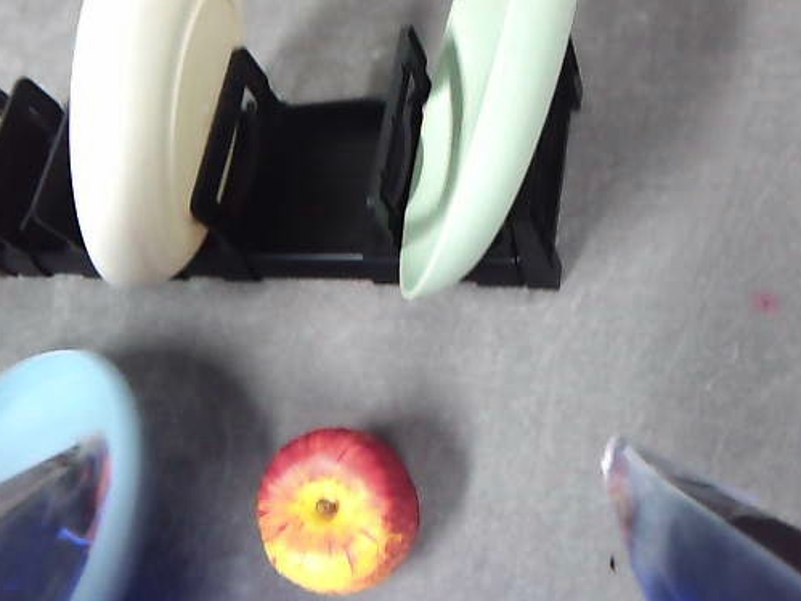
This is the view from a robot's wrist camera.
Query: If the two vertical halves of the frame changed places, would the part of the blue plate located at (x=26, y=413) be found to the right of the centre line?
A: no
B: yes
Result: B
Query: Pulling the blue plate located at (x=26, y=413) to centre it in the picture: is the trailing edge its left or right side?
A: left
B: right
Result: A
